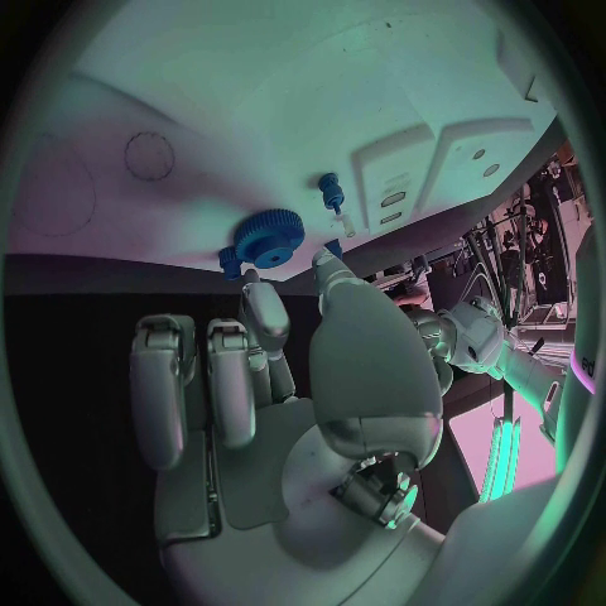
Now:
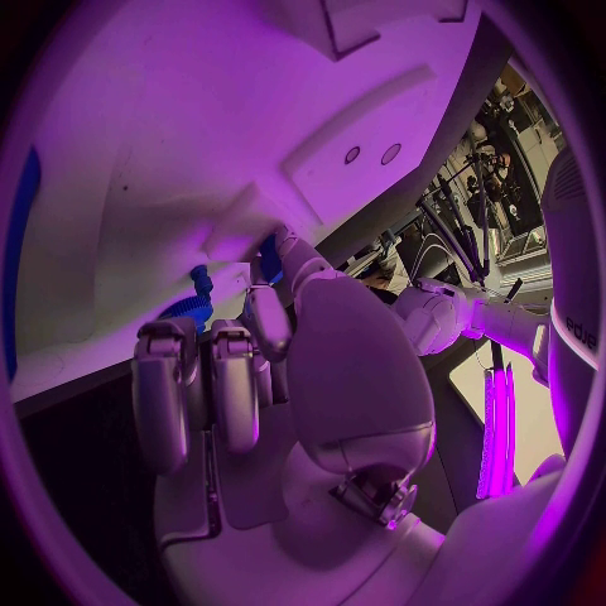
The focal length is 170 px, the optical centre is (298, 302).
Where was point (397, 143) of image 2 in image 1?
[496, 164]
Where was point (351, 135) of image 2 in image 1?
[485, 140]
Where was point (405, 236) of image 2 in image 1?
[435, 269]
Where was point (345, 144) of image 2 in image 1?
[479, 143]
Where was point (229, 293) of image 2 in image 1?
[314, 237]
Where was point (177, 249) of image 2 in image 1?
[346, 132]
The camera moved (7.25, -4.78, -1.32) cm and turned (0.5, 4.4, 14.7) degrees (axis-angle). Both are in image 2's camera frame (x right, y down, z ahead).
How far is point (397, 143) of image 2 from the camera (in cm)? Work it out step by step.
Match in image 1: (496, 164)
Lens distortion: too large to triangulate
Estimated depth ≈ 10.1 cm
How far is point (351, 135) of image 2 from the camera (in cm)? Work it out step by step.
Match in image 1: (485, 140)
Lens distortion: too large to triangulate
Estimated depth ≈ 7.8 cm
